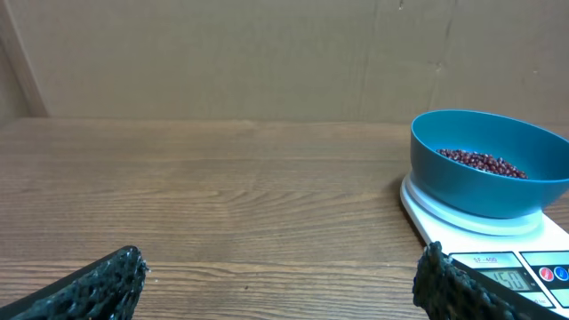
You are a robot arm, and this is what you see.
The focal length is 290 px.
Q1. By how much should the gripper move forward to bring its tips level with the bowl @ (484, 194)? Measure in meters. Round it.
A1. 0.16 m

Q2. How far left/right, up/down and in/out from the fingertips is the display? Measure in meters. Round it.
A2. right 0.21 m, down 0.14 m, forward 0.12 m

Q3. The gripper must shift which way to line up with the bowl, left or right?
A3. right

Q4. Looking down from my wrist, is the white scale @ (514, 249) off to my left? (yes/no)
A4. no

Q5. In the direction the fingers point, how far is the white scale ahead of the jaws? Measure in meters. Round it.
A5. 0.15 m

